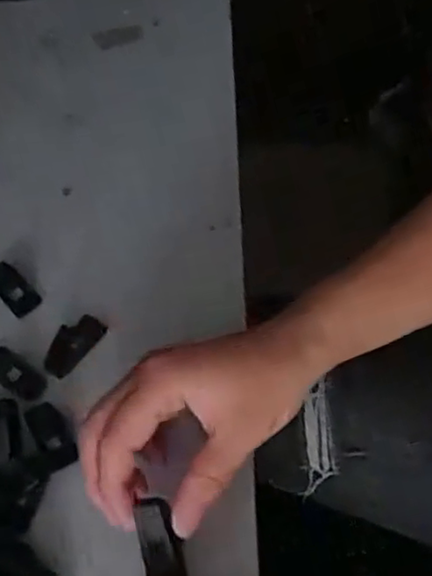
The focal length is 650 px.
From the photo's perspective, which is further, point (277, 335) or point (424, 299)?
point (424, 299)

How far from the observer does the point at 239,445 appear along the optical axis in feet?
0.96

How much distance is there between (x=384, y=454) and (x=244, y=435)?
0.20 meters

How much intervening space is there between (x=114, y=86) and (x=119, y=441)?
316 millimetres

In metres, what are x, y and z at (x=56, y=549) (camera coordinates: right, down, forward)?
(-0.082, 0.136, 0.326)

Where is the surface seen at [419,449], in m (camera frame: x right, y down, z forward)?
(0.145, 0.116, 0.446)

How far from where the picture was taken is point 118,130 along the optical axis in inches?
19.42

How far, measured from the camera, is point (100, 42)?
533mm

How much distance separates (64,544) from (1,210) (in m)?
0.22

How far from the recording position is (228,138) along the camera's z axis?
49.8cm

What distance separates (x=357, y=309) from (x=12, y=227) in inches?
9.24

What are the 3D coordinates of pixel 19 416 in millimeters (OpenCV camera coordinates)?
(-109, 73, 362)

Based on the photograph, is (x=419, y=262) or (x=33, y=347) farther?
(x=33, y=347)

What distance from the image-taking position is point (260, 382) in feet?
0.99

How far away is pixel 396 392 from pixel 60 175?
0.944 ft

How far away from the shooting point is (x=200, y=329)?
15.56 inches

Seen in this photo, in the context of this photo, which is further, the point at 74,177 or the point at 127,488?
the point at 74,177

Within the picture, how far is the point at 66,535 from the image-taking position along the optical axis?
330mm

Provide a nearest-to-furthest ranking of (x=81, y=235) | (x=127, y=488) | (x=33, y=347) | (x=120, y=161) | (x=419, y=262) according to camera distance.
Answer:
(x=127, y=488) < (x=419, y=262) < (x=33, y=347) < (x=81, y=235) < (x=120, y=161)

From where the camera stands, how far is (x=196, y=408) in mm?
293

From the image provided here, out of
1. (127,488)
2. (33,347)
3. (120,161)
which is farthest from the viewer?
(120,161)

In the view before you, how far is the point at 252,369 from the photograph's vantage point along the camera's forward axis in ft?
0.99
